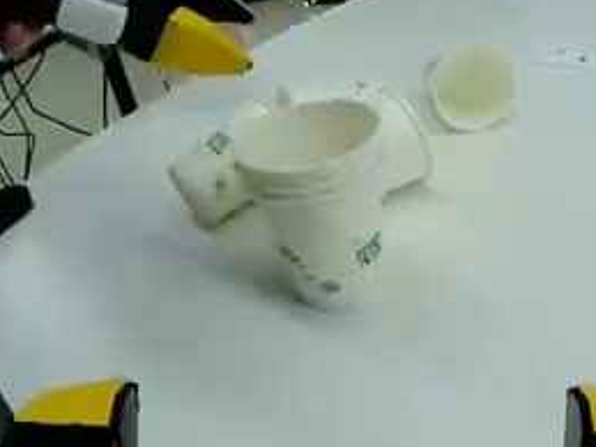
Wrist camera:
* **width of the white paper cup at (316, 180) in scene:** 2.3 inches
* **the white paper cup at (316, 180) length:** 4.4 inches
